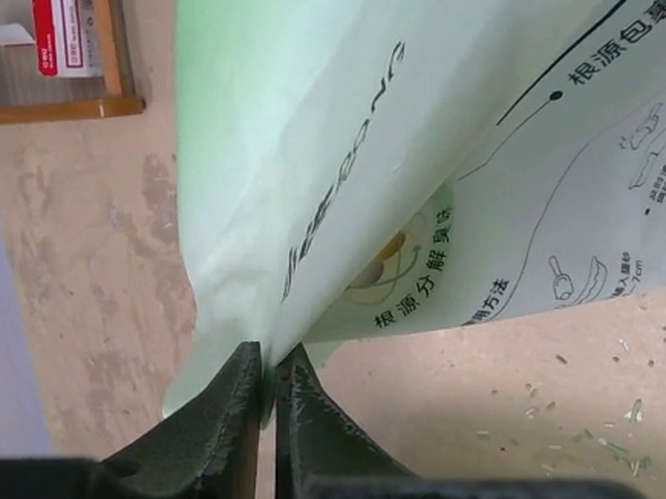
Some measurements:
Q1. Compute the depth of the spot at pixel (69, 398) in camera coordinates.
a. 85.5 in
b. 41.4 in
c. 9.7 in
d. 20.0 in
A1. d.

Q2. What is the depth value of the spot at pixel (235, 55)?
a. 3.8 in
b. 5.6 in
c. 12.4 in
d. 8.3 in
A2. b.

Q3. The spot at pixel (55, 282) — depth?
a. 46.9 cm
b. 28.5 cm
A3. a.

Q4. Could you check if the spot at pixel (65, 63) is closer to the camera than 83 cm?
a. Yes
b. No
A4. a.

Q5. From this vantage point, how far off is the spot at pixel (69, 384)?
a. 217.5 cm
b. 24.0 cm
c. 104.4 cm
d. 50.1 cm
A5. d.

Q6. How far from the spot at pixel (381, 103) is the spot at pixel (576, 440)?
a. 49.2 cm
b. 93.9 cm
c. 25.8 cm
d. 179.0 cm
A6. c.

